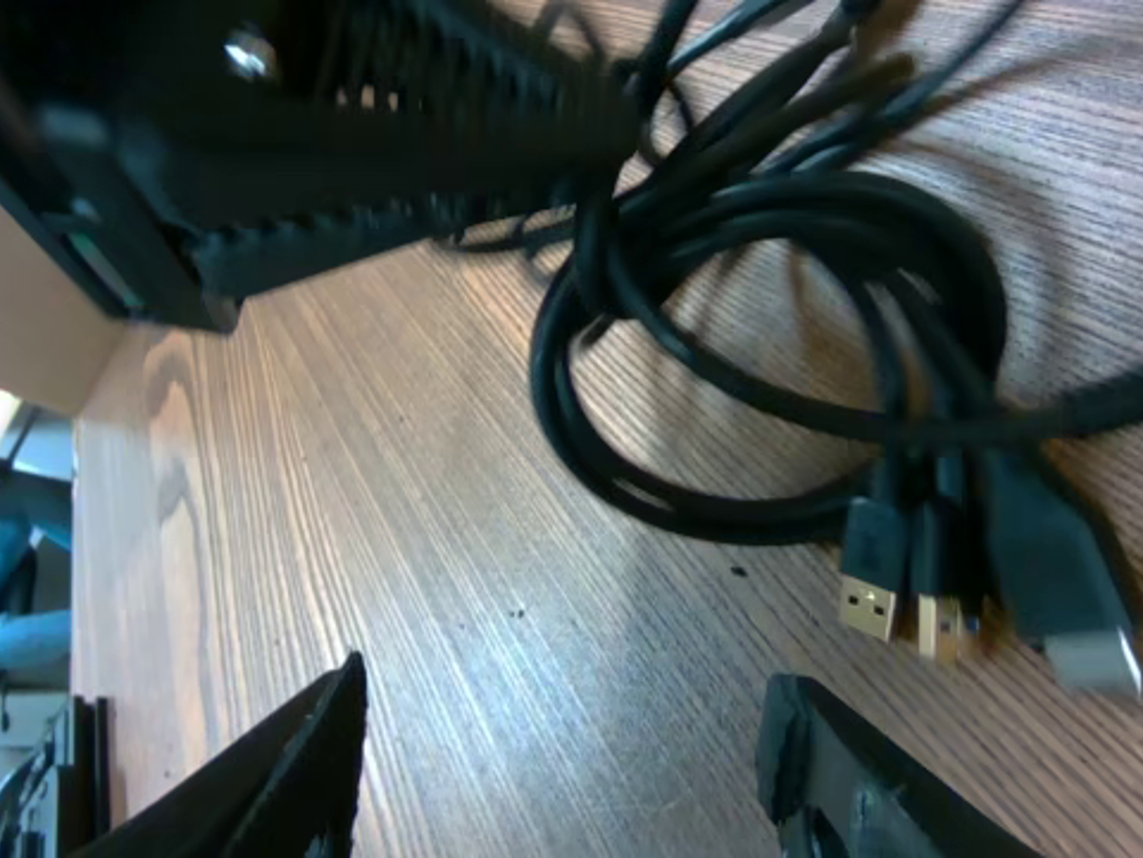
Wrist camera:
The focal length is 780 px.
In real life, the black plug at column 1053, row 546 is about 0.04 meters long.
